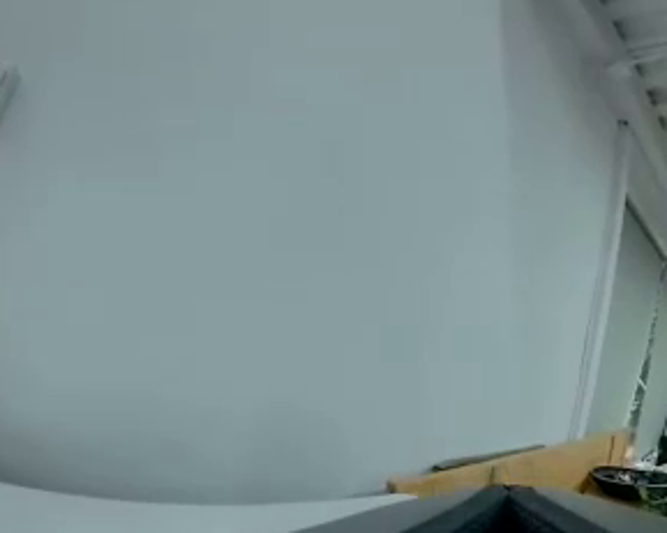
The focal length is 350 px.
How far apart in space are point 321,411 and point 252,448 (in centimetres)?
15.4

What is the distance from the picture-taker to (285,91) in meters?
0.691

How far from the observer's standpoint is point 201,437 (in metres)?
0.620

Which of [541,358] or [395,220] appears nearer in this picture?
[395,220]

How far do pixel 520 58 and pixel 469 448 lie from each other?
50.83 inches

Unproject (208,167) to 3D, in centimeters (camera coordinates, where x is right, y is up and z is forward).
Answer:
(-21.7, 16.7, 64.2)

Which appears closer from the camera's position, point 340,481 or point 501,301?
point 340,481

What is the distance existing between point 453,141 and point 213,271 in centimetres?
63.9

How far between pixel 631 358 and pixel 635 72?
2123mm

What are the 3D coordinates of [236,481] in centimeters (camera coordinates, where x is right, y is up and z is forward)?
(-21.2, -38.8, 63.3)

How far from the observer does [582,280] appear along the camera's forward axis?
1.209m

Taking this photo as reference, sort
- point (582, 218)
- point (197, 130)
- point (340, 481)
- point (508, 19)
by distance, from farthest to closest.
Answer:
point (582, 218) → point (508, 19) → point (340, 481) → point (197, 130)

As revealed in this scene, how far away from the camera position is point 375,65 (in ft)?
2.513

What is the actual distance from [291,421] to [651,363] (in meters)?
3.417

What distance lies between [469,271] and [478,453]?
1.905 ft

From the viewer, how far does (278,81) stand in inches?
26.92

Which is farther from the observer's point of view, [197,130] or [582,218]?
[582,218]

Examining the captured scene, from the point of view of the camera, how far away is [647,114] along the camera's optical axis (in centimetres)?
130.6

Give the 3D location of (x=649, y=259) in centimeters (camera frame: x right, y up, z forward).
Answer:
(253.8, 15.7, 208.4)

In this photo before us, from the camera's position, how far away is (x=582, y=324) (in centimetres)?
122.2

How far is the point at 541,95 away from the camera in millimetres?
1043

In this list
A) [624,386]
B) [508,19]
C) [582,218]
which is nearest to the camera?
[508,19]

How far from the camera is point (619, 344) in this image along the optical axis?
1.841 metres
